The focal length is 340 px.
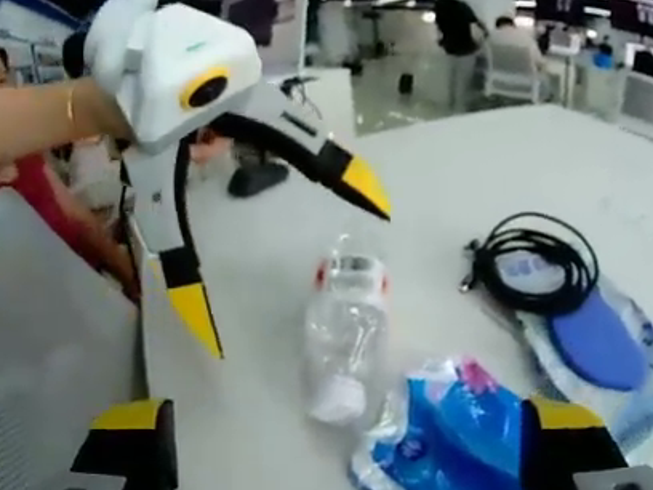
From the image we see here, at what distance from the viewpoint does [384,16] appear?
411.5cm

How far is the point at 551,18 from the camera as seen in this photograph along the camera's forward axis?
224.7 cm

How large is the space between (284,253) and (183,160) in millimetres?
185

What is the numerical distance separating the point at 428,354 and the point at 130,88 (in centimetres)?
24.7

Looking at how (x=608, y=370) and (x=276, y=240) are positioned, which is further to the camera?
(x=276, y=240)

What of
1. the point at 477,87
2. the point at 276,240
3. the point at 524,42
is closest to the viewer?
the point at 276,240

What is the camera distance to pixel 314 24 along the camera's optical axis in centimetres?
440.0

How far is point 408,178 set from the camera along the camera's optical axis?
470 mm

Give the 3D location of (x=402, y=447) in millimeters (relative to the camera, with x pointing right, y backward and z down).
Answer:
(41, -162, 113)

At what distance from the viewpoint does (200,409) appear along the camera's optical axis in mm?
210

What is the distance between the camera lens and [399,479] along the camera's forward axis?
0.486 ft

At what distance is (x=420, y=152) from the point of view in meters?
0.554

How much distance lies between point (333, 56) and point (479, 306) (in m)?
5.345

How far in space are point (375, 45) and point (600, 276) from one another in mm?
5178

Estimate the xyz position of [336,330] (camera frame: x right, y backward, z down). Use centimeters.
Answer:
(0.6, -21.0, 5.4)

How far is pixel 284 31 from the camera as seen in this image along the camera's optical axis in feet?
1.955

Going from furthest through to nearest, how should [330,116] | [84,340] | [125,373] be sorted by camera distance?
[330,116]
[125,373]
[84,340]

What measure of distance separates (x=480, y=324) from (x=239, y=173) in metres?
0.394

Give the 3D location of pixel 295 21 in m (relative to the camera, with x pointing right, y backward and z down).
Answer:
(-0.068, -0.570, -0.446)

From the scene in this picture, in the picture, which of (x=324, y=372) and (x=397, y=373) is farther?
(x=397, y=373)

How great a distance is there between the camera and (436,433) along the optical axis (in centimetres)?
15.2

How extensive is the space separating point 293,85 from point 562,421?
653mm
